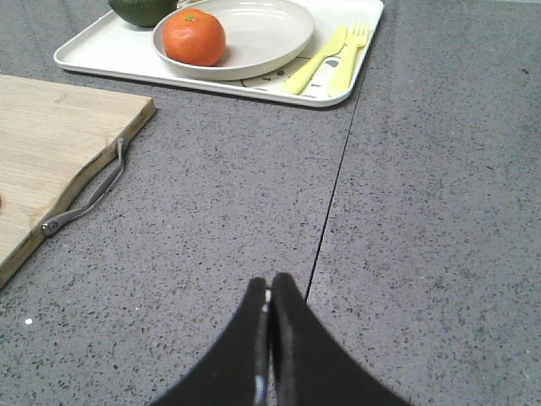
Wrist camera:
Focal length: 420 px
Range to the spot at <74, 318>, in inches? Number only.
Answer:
11.2
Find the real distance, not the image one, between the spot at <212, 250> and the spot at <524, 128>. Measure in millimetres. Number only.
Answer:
310
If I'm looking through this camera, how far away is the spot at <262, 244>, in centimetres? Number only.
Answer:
31.6
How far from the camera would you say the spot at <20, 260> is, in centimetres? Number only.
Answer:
31.5
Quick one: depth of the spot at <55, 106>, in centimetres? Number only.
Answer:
44.0
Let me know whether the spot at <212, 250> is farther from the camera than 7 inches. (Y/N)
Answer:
Y
